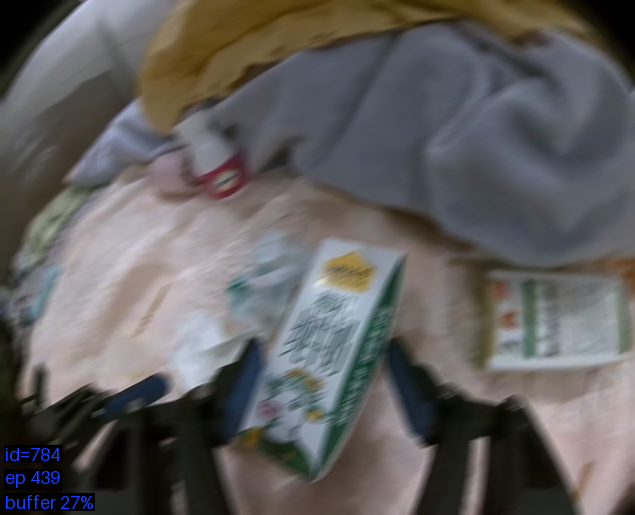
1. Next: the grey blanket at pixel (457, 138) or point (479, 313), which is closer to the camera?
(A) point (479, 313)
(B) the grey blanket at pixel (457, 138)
(B) the grey blanket at pixel (457, 138)
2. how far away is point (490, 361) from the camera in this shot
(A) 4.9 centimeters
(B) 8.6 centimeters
(B) 8.6 centimeters
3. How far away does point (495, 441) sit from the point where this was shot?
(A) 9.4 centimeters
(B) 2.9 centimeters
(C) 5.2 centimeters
(C) 5.2 centimeters
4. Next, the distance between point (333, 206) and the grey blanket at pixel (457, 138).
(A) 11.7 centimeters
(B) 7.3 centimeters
(A) 11.7 centimeters
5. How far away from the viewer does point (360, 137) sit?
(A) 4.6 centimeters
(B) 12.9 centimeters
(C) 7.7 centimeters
(B) 12.9 centimeters
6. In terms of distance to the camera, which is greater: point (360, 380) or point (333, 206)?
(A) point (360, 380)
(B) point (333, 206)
(B) point (333, 206)
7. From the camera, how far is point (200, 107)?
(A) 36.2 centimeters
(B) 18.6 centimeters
(B) 18.6 centimeters
